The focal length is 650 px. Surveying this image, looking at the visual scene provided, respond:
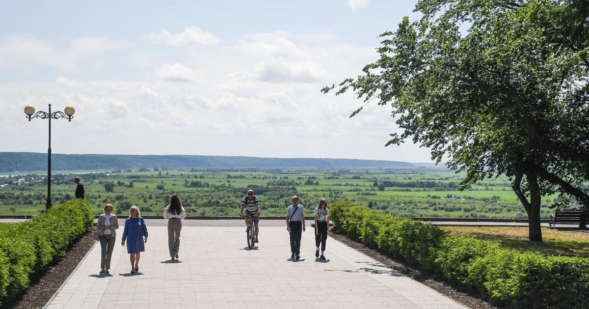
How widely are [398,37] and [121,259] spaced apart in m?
9.63

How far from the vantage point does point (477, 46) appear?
593 inches

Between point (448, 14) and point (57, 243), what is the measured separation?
1385 centimetres

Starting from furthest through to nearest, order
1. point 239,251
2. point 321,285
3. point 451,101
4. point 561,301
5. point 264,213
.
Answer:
point 264,213 → point 239,251 → point 451,101 → point 321,285 → point 561,301

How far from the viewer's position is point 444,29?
19.9 meters

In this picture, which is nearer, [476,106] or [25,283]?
[25,283]

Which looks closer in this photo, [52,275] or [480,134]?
[52,275]

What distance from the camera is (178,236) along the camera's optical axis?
52.7ft

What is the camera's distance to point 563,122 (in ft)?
50.0

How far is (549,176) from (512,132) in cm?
236

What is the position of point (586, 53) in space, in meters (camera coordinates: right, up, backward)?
(7.08, 2.45, -15.65)

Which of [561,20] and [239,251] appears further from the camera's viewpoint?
[239,251]

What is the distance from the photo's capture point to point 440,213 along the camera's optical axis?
69062mm

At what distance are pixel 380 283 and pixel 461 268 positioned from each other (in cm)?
165

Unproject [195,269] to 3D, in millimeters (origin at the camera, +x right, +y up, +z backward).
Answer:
(-2212, -2567, -14375)

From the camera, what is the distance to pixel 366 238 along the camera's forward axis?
769 inches

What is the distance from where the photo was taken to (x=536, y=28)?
15.6m

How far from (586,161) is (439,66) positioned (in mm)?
4369

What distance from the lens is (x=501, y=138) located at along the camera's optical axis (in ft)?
53.0

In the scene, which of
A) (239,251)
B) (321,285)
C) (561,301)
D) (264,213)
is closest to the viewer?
(561,301)

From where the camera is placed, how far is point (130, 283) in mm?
12445

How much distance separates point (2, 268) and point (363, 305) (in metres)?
5.80

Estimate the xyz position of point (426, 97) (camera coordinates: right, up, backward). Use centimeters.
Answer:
(321, 139, -1575)
